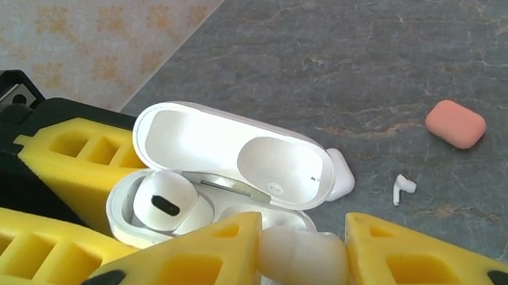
The seated earbud at (161, 202) has a width of 2 cm.
As the crow flies, the coral-pink case at (456, 123) to the white held earbud at (299, 264) is 37 cm.
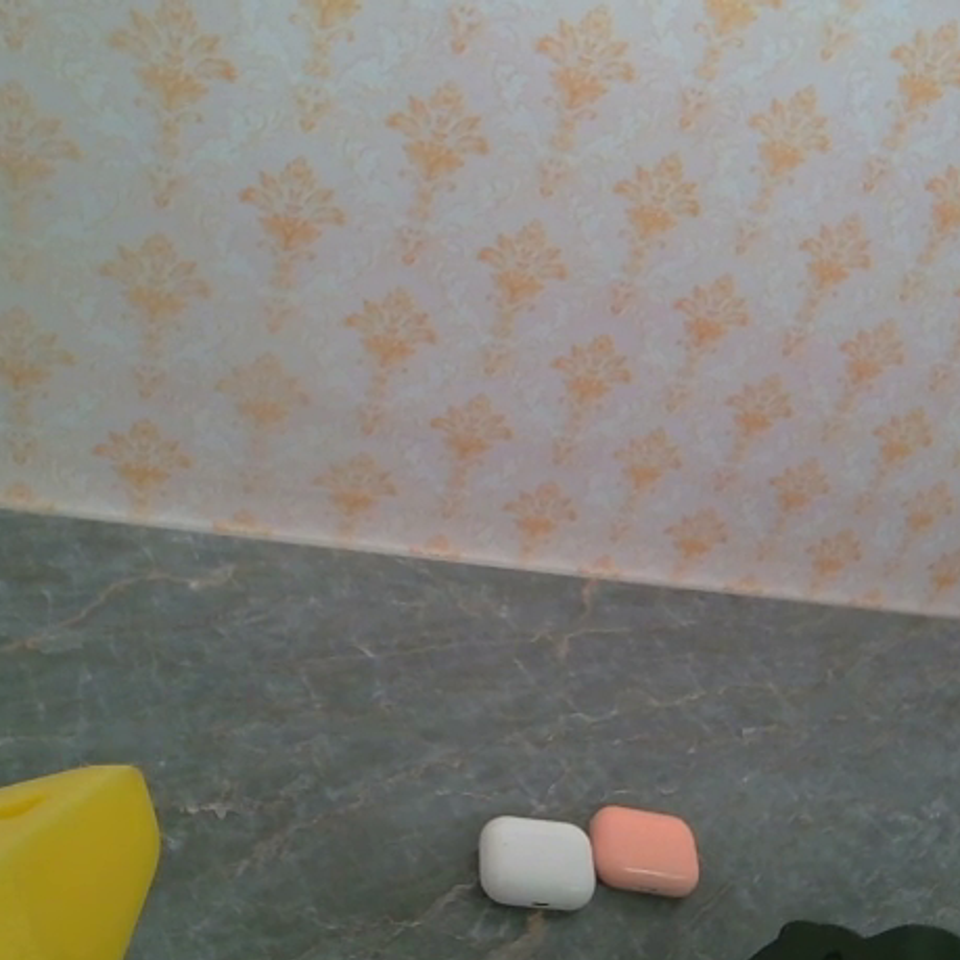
The pink case at (643, 850) has a width of 6 cm.
As the crow flies, the white case at (536, 862) to the pink case at (643, 850) is 6 cm.
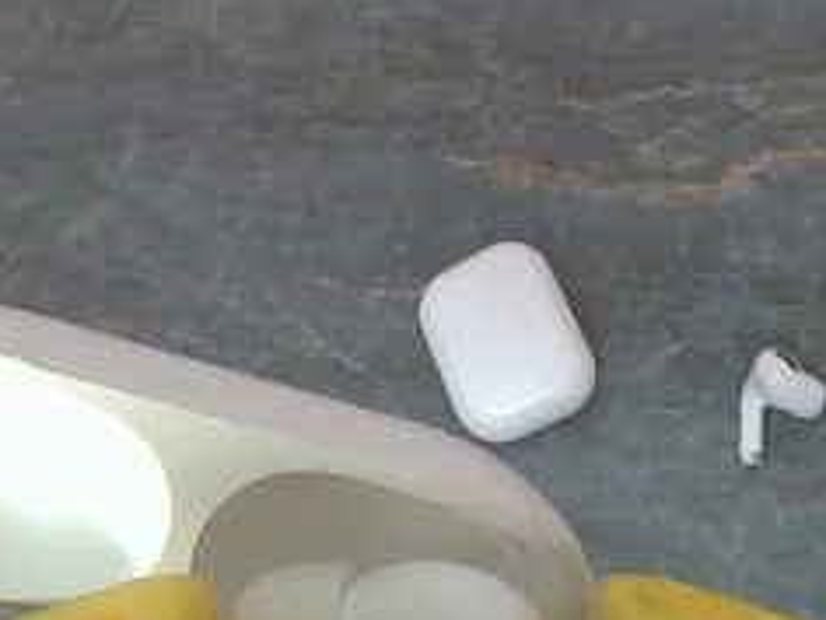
The closed white case has a width of 4 cm.
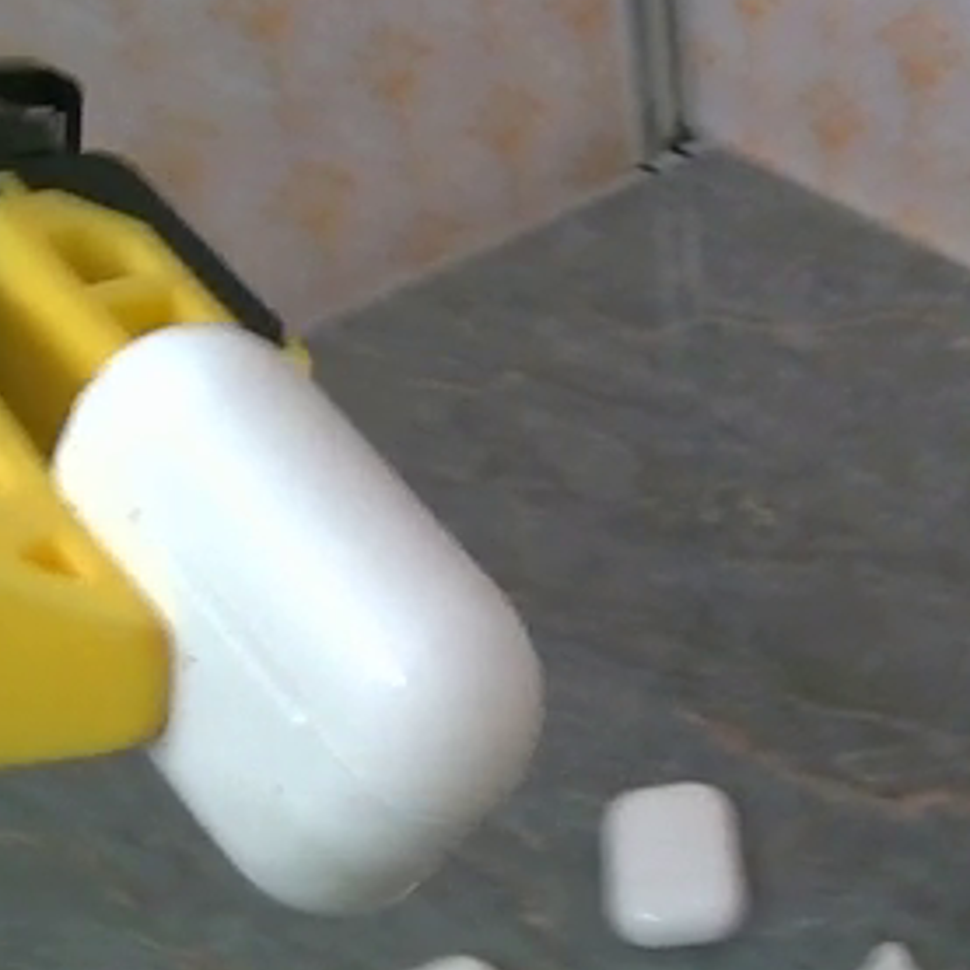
The held case has a width of 3 cm.
